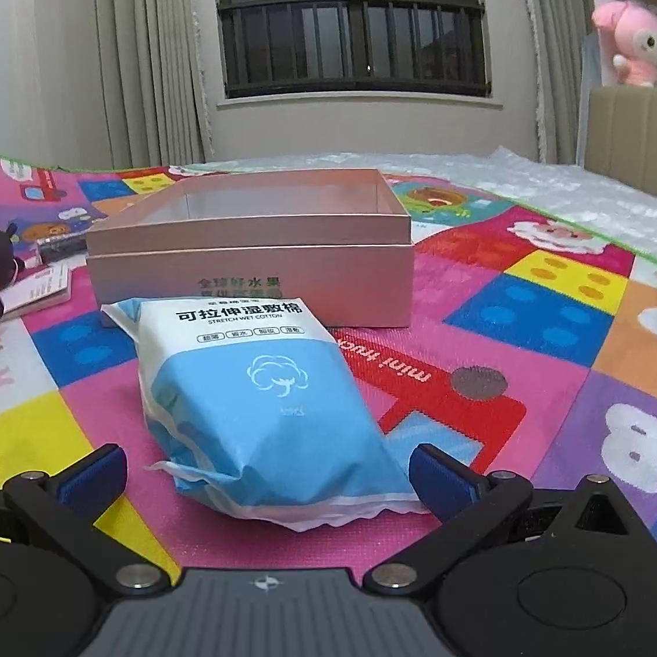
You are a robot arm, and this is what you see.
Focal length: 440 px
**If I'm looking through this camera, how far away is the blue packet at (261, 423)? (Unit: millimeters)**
110 mm.

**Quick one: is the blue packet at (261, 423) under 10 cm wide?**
Yes.

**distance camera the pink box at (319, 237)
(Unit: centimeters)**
23.1 cm.

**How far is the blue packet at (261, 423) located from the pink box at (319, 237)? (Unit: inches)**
5.8 in.

